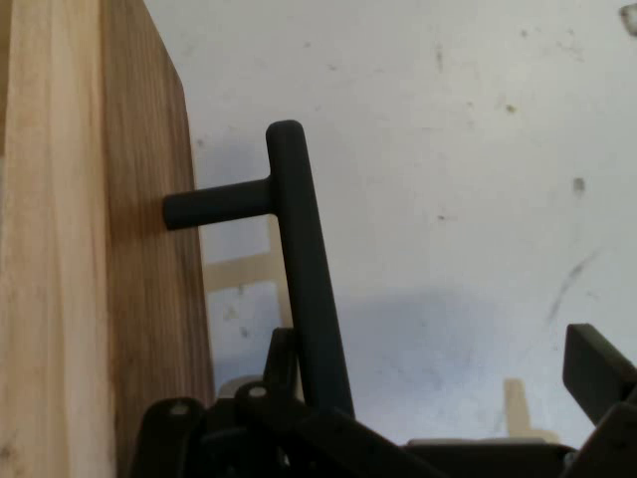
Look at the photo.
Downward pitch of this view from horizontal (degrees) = 67
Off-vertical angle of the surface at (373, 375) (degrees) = 90
